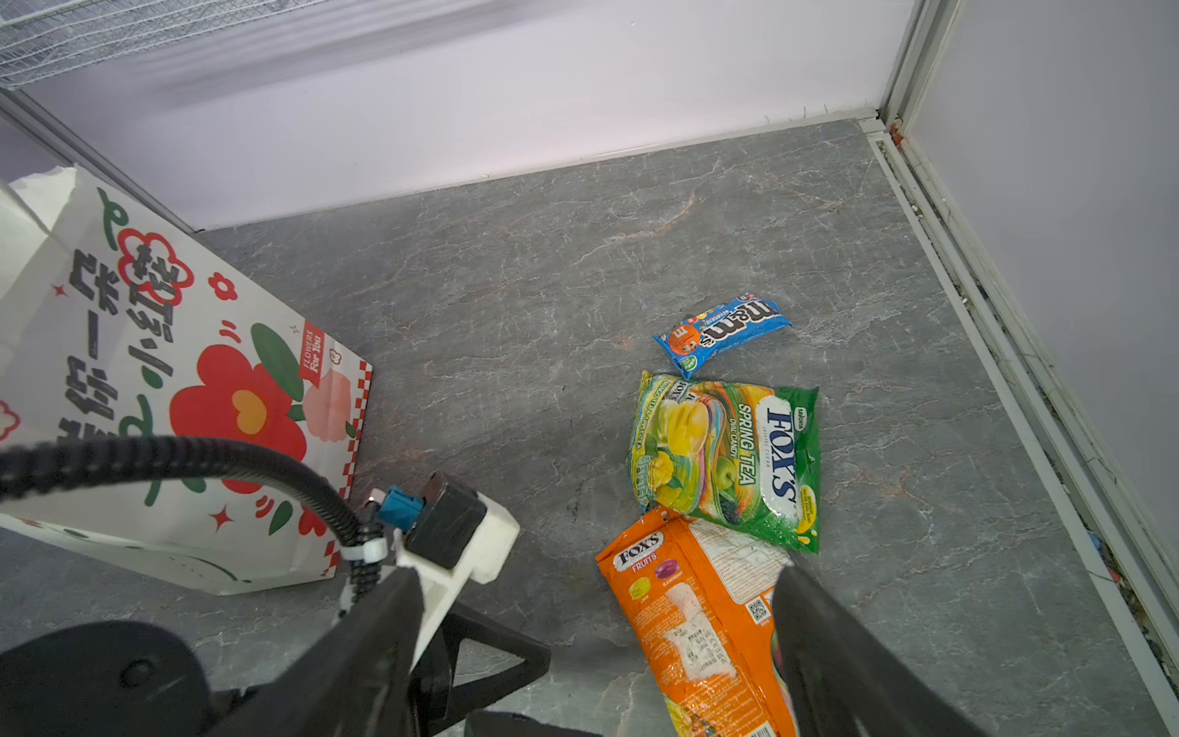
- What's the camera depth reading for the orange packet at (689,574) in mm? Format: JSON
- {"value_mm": 294}
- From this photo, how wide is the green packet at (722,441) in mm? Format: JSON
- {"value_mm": 145}
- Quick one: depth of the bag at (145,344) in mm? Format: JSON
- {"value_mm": 261}
